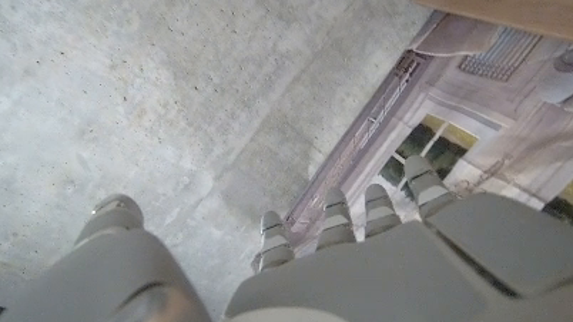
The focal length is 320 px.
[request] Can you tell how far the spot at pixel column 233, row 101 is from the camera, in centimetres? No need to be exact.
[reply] About 95 centimetres.
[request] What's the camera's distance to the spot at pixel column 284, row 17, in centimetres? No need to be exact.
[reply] The depth is 88 centimetres.
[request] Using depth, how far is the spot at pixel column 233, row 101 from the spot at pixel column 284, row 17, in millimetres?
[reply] They're about 262 millimetres apart.
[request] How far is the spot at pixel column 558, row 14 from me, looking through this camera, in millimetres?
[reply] The depth is 565 millimetres.
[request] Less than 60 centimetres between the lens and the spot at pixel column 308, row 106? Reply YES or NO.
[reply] NO
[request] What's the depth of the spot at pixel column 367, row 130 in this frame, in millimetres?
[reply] Somewhere near 931 millimetres.
